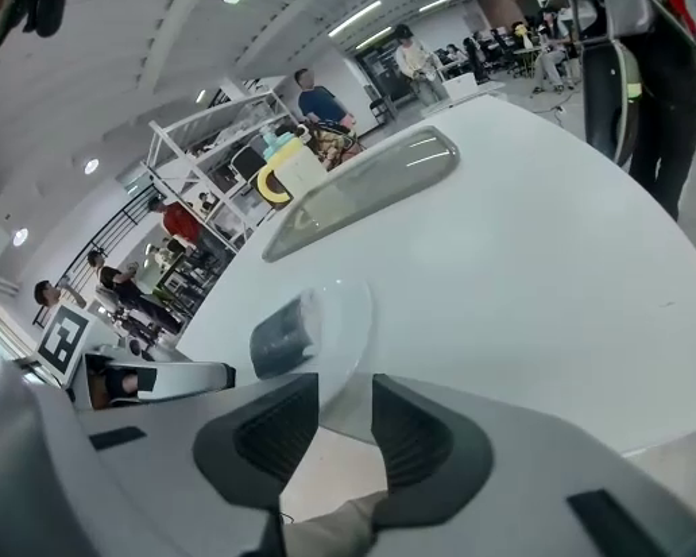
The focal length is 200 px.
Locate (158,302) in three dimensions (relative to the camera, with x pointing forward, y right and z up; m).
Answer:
(2.356, -2.808, -0.379)

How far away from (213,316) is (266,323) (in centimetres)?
31.3

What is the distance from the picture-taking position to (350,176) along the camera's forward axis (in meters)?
0.411

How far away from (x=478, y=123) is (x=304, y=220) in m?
0.355

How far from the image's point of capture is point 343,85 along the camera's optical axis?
376.7 centimetres

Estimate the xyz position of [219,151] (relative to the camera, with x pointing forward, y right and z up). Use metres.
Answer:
(1.636, -1.296, 1.274)

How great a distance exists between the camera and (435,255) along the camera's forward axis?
0.147 metres

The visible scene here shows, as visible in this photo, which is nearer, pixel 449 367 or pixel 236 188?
pixel 449 367

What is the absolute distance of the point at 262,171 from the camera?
0.484 metres

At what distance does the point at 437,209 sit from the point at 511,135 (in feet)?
0.530

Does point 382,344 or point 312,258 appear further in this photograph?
point 312,258

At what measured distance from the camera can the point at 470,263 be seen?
0.412ft

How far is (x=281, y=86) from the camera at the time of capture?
343.4 cm

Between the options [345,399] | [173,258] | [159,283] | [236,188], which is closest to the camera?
[345,399]

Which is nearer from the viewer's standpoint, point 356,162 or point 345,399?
point 345,399

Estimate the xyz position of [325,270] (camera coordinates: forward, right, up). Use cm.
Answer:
(22.5, -2.5, 0.9)

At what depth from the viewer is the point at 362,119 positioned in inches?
168.99

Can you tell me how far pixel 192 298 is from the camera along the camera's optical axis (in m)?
3.006

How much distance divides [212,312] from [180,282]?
11.477 ft

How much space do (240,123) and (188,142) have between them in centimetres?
75.5

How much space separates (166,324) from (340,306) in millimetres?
3588

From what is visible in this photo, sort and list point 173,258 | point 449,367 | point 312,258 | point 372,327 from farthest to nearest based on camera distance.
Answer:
1. point 173,258
2. point 312,258
3. point 372,327
4. point 449,367

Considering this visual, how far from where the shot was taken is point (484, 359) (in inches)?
3.46
